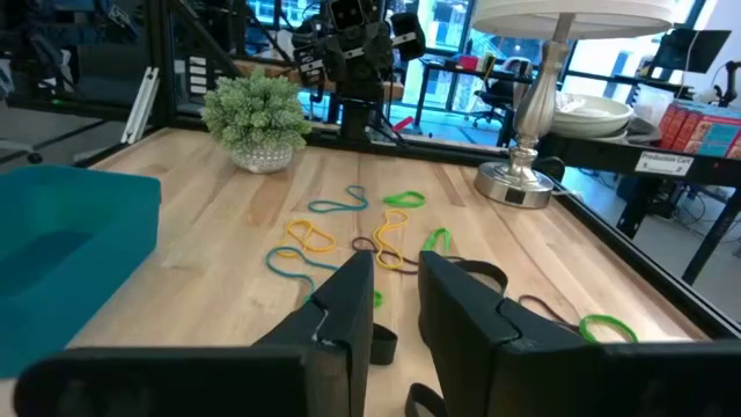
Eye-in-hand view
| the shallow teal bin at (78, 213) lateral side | Left |
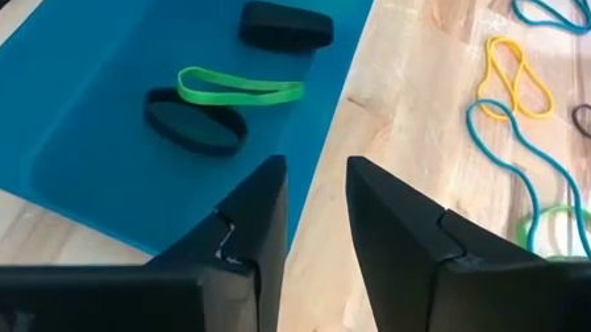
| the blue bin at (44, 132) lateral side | Left |
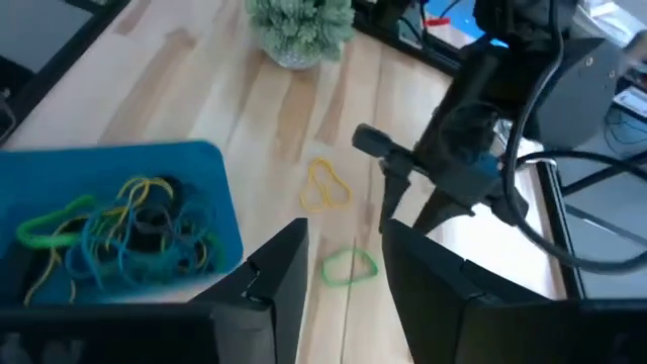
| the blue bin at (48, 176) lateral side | Left |
